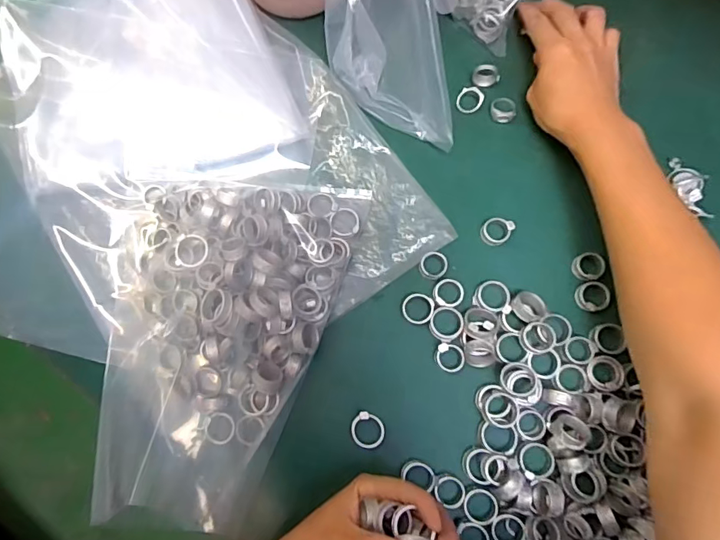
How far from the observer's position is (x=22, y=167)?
0.390 m

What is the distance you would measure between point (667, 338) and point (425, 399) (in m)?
0.166

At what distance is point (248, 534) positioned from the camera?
1.153ft

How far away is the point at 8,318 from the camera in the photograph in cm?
38.1

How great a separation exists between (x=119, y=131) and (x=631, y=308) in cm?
44.2

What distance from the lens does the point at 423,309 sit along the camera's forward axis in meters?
0.399

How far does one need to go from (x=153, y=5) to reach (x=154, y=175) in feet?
0.492

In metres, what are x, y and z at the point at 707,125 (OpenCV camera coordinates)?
(0.307, -0.130, 0.478)

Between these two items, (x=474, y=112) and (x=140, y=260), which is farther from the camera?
(x=474, y=112)

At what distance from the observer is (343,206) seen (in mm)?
418

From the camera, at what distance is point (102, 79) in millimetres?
409

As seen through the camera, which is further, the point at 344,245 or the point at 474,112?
the point at 474,112

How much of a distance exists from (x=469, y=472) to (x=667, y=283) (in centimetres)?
19.0

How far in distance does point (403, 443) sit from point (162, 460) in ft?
0.641

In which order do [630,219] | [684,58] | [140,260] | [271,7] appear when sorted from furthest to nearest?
1. [684,58]
2. [271,7]
3. [140,260]
4. [630,219]

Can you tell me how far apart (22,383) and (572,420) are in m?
1.222

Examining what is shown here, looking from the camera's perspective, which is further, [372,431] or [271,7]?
[271,7]

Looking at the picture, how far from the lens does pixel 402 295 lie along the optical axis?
403mm

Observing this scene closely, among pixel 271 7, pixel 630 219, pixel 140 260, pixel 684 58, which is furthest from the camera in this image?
pixel 684 58

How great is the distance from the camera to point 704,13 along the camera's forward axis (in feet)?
1.596

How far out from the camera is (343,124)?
1.411 ft

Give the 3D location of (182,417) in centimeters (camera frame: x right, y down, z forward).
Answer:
(-14.9, 12.3, 36.5)

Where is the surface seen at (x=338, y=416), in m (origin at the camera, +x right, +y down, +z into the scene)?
(-0.021, 0.120, 0.378)
